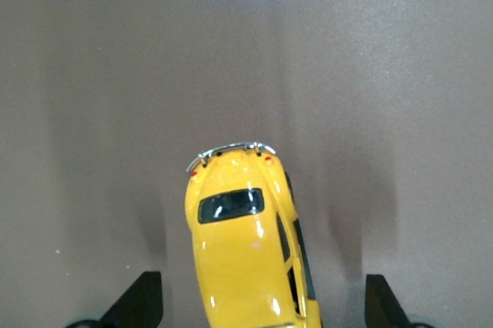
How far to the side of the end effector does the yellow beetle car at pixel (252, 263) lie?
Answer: Left 0.3 cm
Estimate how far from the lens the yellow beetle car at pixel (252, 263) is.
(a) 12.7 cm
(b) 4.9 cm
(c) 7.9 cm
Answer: (a)
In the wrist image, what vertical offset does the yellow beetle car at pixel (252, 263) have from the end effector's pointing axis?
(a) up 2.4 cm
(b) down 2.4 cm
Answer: (a)
